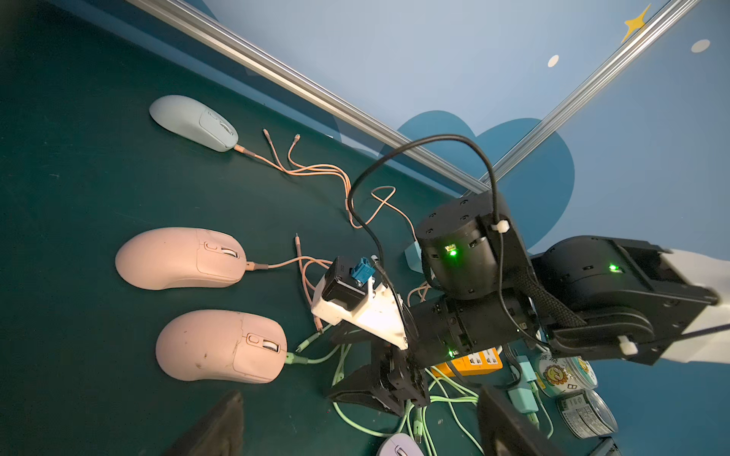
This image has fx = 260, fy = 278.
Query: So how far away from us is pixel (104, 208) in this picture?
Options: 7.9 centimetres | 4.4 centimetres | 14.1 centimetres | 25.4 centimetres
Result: 25.4 centimetres
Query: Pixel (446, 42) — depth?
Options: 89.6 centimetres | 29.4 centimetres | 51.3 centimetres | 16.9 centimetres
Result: 51.3 centimetres
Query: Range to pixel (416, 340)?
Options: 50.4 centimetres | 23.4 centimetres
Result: 23.4 centimetres
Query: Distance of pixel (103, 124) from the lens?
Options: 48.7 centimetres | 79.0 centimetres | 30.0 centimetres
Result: 30.0 centimetres
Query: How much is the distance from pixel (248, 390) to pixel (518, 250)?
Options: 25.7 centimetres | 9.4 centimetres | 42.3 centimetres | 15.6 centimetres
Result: 25.7 centimetres
